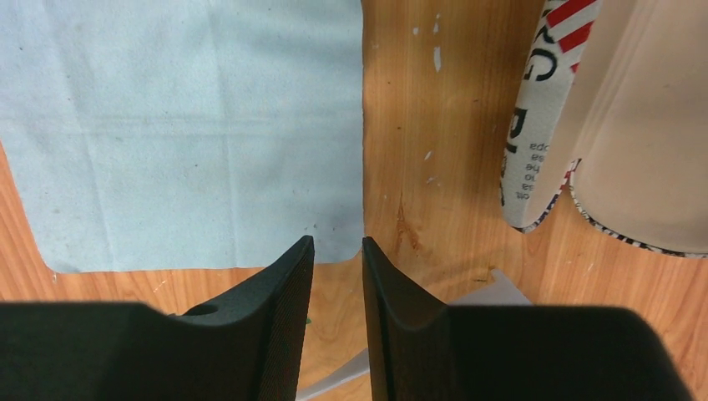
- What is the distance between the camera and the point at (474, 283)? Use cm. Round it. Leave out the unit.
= 18
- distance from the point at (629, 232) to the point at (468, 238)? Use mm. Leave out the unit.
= 61
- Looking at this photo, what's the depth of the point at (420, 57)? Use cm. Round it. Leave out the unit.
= 14
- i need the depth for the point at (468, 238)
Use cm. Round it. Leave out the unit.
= 17
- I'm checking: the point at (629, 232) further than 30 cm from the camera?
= no
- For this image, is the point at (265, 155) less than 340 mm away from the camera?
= yes
